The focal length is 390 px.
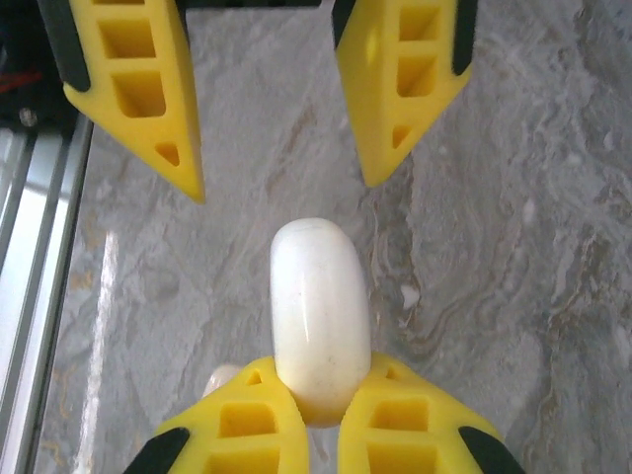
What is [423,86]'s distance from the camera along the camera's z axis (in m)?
0.106

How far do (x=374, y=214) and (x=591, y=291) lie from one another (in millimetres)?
237

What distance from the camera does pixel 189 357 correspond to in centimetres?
30.4

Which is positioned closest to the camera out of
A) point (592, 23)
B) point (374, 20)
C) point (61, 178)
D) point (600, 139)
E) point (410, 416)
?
point (410, 416)

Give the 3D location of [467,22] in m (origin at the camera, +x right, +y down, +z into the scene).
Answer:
(0.039, -0.056, 0.099)

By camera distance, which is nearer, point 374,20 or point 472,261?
point 374,20

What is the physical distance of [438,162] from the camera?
1.395 feet

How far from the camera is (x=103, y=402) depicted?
28.2 centimetres

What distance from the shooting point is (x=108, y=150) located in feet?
1.194

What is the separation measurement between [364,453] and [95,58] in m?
0.096

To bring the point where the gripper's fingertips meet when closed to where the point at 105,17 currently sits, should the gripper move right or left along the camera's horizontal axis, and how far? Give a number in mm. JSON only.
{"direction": "left", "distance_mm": 48}

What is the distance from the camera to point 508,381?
1.112 ft

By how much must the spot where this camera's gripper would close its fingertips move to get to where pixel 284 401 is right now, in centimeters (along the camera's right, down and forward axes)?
(-0.7, -0.5, -2.1)

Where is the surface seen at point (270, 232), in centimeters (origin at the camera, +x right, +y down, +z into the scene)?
(-4.4, -0.5, 35.8)

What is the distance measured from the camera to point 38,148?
1.160 feet

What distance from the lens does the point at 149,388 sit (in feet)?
0.952

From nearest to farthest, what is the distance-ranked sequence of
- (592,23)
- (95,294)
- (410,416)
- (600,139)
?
1. (410,416)
2. (95,294)
3. (600,139)
4. (592,23)

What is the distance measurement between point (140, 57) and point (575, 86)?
602 millimetres

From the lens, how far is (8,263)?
0.309 m

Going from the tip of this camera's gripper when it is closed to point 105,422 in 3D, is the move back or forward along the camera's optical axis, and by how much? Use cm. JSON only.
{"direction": "forward", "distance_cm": 18.4}

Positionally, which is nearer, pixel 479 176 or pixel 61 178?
pixel 61 178

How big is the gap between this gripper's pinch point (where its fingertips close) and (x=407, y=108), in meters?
0.074

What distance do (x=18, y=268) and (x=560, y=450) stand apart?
47.4 cm

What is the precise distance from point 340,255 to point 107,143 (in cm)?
36.5

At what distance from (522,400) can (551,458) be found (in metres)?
0.047

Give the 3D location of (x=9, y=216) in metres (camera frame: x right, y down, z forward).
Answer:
(-0.262, -0.018, 0.324)

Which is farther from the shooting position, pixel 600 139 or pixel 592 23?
pixel 592 23
